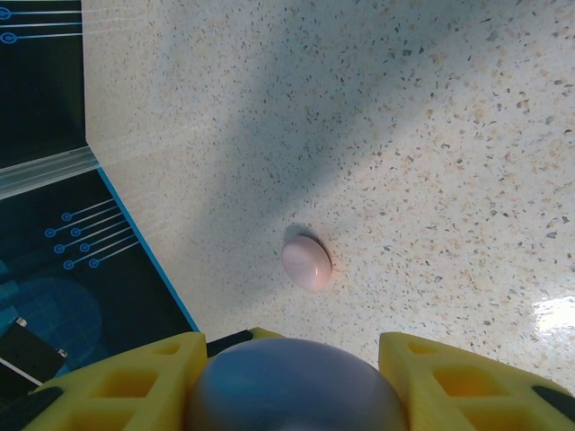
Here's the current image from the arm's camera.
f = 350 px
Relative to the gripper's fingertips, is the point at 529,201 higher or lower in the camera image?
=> Higher.
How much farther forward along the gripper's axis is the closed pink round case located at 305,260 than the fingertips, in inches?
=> 6.9 in.
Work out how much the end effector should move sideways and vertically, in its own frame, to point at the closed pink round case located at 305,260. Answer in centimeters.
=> 1.2 cm right; 8.5 cm down.
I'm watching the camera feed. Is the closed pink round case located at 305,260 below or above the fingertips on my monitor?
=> Above.
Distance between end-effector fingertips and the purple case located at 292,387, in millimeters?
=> 26 mm.
